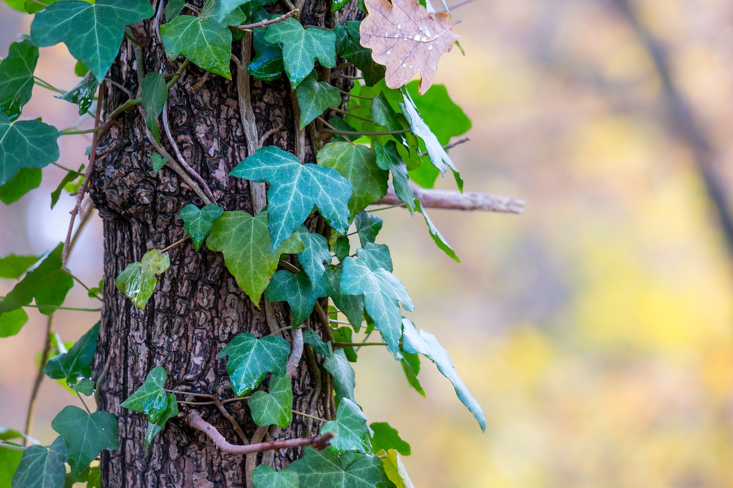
- Guess how far the ivy leaf at (295, 190) is from the lens.
- 0.313m.
- Depth reading at the point at (226, 193)?
- About 0.342m.
- how far away is the point at (226, 193) from the ivy leaf at (295, 190)
- 0.048m or so.
